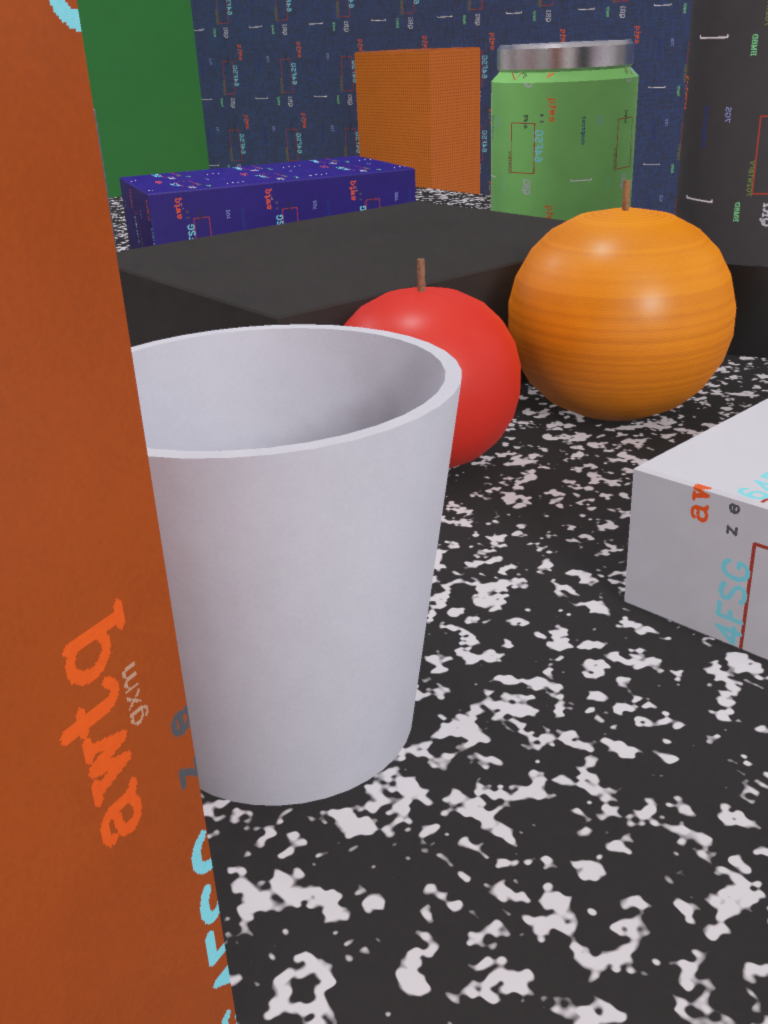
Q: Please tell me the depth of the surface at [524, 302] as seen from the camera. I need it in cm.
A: The surface at [524, 302] lies at roughly 35.5 cm from the camera.
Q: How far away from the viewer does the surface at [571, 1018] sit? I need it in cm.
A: From the lens, the surface at [571, 1018] is about 15.1 cm away.
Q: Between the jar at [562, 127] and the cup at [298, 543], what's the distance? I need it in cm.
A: The real-world distance between the jar at [562, 127] and the cup at [298, 543] is approximately 49.8 cm.
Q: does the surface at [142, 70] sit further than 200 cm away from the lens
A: Yes
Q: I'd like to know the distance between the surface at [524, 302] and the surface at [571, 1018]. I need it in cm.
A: distance from the surface at [524, 302] to the surface at [571, 1018] is roughly 25.6 cm
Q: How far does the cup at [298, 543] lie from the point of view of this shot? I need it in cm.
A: The depth at the cup at [298, 543] is 16.2 cm.
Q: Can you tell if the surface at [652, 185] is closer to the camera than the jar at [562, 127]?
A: No
